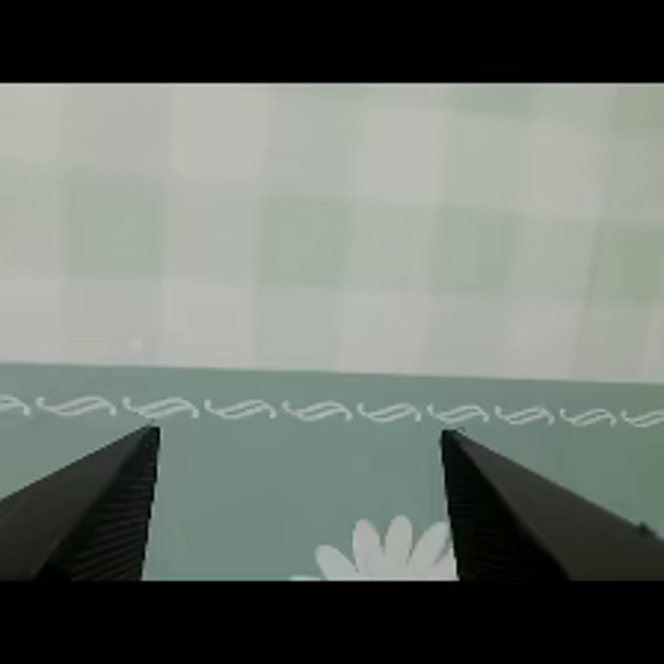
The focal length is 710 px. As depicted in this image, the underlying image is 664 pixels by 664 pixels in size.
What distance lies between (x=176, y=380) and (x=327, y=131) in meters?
0.12

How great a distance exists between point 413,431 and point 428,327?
0.166ft

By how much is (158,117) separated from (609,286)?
0.22 metres

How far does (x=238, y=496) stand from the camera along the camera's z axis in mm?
326

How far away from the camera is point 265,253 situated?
0.995 ft

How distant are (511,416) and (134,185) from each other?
0.20 m

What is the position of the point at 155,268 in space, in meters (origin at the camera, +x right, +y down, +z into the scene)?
(-0.064, -0.031, 0.295)

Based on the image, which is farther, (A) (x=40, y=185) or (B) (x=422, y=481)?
(B) (x=422, y=481)

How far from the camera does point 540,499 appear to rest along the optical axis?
92 millimetres

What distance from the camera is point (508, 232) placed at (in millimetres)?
323

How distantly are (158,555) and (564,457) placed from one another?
0.669 ft

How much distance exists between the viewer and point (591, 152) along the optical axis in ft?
1.05

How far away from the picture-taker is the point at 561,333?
34.2 centimetres

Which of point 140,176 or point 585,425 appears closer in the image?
point 140,176

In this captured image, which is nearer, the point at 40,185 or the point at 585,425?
the point at 40,185

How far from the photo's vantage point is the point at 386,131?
30.1 cm

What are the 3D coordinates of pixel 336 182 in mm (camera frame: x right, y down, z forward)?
(11, -68, 302)

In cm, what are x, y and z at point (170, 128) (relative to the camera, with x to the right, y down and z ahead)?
(-5.5, -8.6, 28.3)

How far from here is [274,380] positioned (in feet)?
1.04

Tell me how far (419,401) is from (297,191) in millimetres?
113

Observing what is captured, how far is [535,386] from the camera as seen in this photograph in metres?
0.35
